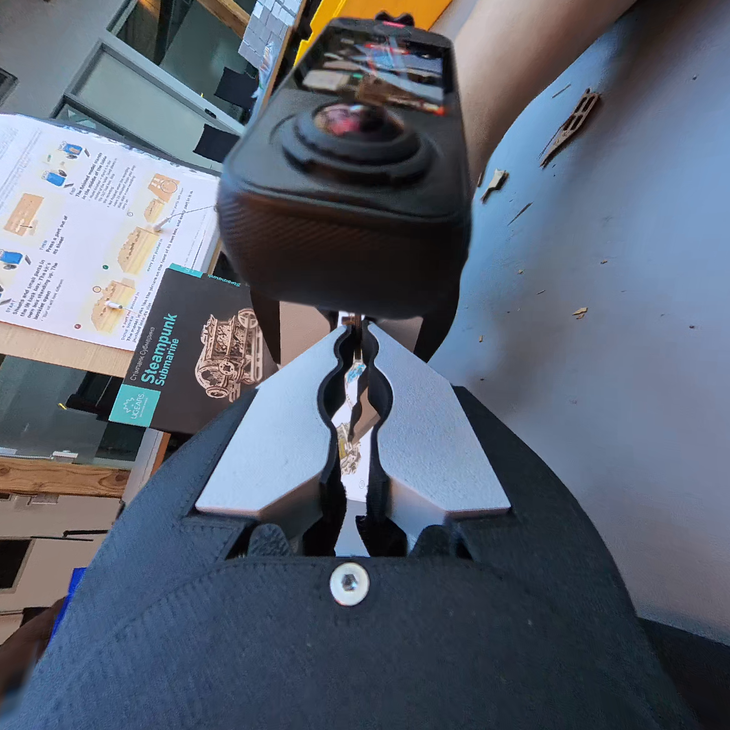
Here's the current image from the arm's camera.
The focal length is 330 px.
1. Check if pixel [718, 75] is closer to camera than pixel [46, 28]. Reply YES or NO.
YES
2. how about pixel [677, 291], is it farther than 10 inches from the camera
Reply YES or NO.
NO
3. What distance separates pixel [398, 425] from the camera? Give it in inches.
3.3
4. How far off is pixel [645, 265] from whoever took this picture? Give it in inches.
6.2
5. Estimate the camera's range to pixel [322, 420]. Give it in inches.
3.4
